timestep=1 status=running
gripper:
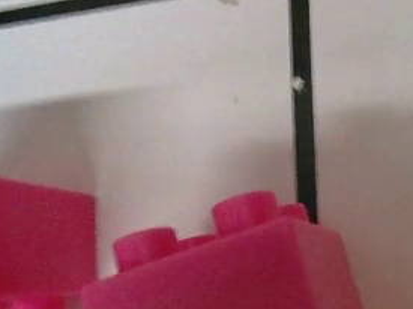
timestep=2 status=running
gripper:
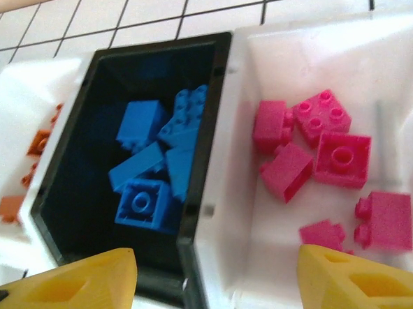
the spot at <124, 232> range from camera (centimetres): 24
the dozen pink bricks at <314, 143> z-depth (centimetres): 20
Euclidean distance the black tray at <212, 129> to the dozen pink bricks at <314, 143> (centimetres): 8
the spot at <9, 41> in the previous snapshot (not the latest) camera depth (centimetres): 14
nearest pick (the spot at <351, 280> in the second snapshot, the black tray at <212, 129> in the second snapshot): spot at <351, 280> in the second snapshot
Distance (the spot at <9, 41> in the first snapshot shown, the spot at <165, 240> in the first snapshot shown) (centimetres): 7
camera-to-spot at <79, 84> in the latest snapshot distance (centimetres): 22
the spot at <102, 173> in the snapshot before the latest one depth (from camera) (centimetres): 12
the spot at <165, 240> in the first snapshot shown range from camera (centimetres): 8
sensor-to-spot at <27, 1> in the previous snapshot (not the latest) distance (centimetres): 14
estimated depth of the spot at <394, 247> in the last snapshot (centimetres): 15
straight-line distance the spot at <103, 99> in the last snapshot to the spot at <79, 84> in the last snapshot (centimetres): 2
